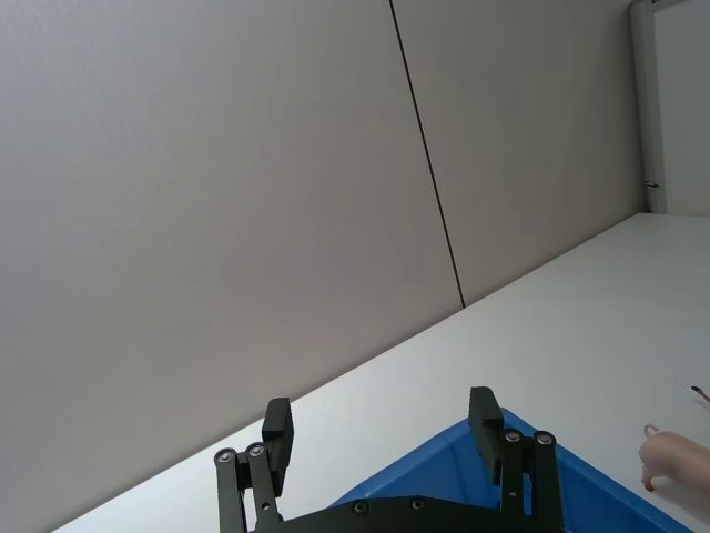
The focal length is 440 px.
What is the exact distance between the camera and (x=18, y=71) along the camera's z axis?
1.283ft

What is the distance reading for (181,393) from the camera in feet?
1.632

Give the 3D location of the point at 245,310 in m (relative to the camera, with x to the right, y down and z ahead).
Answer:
(-0.132, 0.060, 0.518)

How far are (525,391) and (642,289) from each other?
9.90 inches

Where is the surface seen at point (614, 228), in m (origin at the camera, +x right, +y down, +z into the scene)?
(0.464, -0.057, 0.784)

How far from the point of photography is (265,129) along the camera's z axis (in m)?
0.497

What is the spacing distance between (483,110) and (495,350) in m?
0.338

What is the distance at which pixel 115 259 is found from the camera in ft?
1.466

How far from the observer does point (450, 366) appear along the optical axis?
532 mm

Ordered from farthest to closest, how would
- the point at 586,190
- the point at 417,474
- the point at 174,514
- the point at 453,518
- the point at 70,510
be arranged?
the point at 586,190, the point at 70,510, the point at 174,514, the point at 417,474, the point at 453,518

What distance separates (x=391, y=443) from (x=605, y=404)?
0.681 ft

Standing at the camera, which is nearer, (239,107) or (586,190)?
(239,107)

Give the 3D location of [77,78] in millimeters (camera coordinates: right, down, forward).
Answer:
(-266, -172, 411)

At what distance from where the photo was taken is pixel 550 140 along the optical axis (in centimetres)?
68.9

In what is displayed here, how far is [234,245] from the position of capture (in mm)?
500

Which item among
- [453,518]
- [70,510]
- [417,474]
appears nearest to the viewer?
[453,518]

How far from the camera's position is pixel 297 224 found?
531mm

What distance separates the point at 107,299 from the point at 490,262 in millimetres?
524

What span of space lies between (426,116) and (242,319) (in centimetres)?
35.7

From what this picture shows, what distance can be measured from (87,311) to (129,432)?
0.473 ft

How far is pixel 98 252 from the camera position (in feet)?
1.439

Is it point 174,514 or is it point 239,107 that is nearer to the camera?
point 174,514

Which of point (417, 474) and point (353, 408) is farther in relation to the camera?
point (353, 408)
